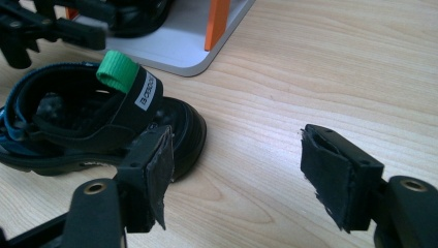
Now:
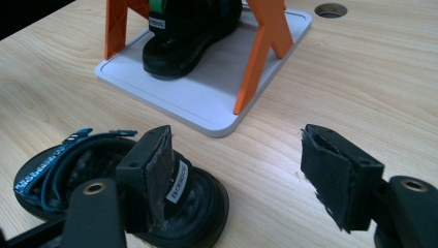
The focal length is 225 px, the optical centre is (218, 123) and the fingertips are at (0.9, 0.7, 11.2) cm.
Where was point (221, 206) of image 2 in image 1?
[198, 126]
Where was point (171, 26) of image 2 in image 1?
out of view
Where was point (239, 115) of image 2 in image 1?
[210, 51]
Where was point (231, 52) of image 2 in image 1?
out of view
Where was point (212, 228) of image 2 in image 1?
[191, 144]
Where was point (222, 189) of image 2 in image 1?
[198, 114]
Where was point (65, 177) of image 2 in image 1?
[29, 103]
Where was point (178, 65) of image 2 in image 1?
[148, 18]
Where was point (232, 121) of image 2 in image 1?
[204, 58]
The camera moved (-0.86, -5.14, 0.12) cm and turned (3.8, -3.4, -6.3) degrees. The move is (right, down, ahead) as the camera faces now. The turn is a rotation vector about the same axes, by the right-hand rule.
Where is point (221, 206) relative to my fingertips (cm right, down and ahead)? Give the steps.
Match in image 1: (198, 126)
Lens distortion: small
Corrected for the turn = (198, 126) rotated by (-3.8, 3.4, 6.3) degrees = (210, 139)
Parallax in y = 139 − 206 = -67 px
Pixels from centre = 139 − 123 = 16 px
Depth = (focal length × move down − pixels from centre × move ahead) / parallax = (225 × (-5.14) − 16 × 0.12) / (-67) = (-1156.5 − 1.92) / (-67) = -1158.42 / (-67) = 17.3 cm
Right of the camera = (x − centre x) × depth / focal length = (221 − 218) × 17.3 / 225 = 0.2 cm
Down from the camera = (y − centre y) × depth / focal length = (206 − 123) × 17.3 / 225 = 6.4 cm
From the fingertips = (right, down, depth) − fingertips = (0.2, 6.4, 17.3) − (0.9, 0.7, 11.2) = (-0.7, 5.7, 6.1) cm
Between the fingers? no
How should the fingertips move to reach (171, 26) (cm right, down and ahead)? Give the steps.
Match in image 1: out of view, so can't triangulate
Depth by eye ≈ 25.8 cm
Right of the camera = (x − centre x) × depth / focal length = (171 − 218) × 25.8 / 225 = -5.4 cm
Down from the camera = (y − centre y) × depth / focal length = (26 − 123) × 25.8 / 225 = -11.1 cm
From the fingertips = (right, down, depth) − fingertips = (-5.4, -11.1, 25.8) − (0.9, 0.7, 11.2) = (-6.3, -11.8, 14.6) cm
Between the fingers? no
